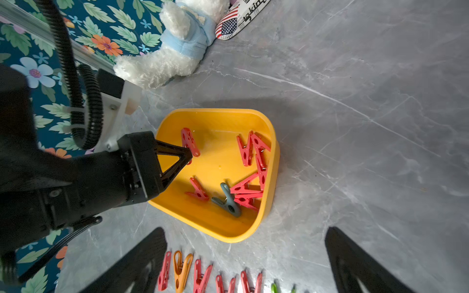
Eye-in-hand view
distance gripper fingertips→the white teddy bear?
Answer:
About 37.1cm.
